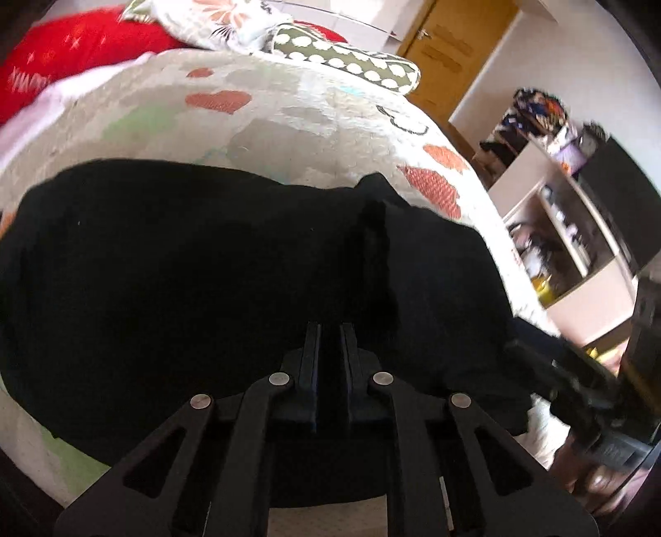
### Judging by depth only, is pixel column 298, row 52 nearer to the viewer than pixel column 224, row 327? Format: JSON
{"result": false}

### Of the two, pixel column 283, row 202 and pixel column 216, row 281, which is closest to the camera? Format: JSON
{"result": "pixel column 216, row 281"}

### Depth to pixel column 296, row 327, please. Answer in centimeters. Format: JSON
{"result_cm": 11.5}

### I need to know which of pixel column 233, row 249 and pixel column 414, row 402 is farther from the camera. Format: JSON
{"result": "pixel column 233, row 249"}

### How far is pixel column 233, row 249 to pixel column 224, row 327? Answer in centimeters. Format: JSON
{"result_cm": 3.8}

